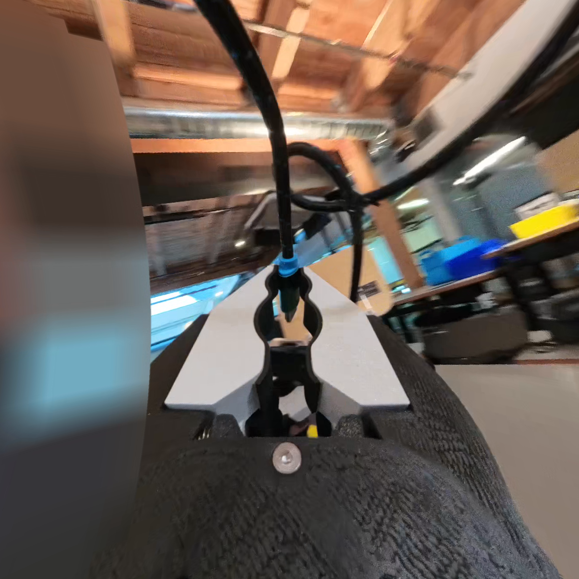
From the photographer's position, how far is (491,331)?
1.857 ft

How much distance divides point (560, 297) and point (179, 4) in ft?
7.419

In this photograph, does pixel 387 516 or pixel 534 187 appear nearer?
pixel 387 516

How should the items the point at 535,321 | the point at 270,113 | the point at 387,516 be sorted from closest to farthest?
1. the point at 387,516
2. the point at 270,113
3. the point at 535,321

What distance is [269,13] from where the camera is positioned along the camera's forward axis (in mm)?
2034

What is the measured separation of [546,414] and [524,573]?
40.1cm

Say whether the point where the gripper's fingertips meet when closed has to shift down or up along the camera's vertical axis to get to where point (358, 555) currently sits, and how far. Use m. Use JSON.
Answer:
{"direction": "down", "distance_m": 0.056}

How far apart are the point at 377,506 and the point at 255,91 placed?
0.310 ft

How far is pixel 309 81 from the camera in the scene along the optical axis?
2832mm

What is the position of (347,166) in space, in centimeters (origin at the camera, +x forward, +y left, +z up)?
(341.5, -82.0, 172.8)

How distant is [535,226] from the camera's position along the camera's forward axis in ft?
5.010

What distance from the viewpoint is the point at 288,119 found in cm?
228.3

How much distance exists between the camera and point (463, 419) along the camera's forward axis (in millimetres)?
61

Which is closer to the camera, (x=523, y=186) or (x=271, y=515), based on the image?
(x=271, y=515)

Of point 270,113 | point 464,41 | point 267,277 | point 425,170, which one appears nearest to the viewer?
point 270,113

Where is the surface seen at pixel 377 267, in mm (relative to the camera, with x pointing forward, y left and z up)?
(721, -262, 65)

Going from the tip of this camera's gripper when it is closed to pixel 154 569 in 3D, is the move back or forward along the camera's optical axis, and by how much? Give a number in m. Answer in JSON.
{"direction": "back", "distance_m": 0.116}

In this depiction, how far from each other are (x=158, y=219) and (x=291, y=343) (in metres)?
3.903

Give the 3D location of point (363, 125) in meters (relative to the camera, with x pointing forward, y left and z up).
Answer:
(2.746, -0.840, 1.853)

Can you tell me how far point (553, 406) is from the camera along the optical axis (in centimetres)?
30.8

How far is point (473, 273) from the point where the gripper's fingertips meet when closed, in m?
2.028

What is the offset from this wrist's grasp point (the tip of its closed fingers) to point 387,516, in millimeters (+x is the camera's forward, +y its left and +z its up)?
(-111, -18, -53)

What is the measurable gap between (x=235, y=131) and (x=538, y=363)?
2447mm

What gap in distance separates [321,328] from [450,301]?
2129mm

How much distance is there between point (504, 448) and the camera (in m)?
0.277

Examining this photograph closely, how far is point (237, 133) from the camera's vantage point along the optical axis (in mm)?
2138
